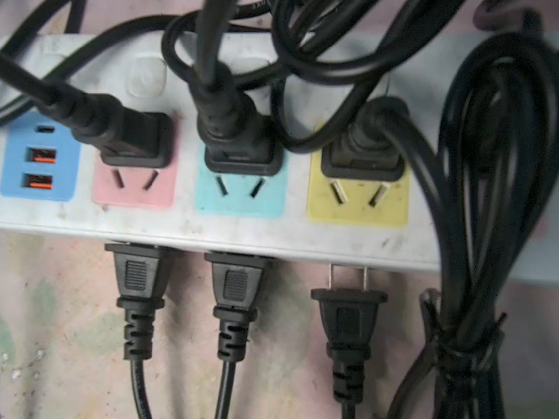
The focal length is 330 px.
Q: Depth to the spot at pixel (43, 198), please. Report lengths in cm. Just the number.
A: 13.6
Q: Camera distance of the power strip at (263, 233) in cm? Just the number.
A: 12.3
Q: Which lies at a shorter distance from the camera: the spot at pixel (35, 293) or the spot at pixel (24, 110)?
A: spot at pixel (24, 110)
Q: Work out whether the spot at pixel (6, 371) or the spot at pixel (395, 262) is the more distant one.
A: spot at pixel (6, 371)
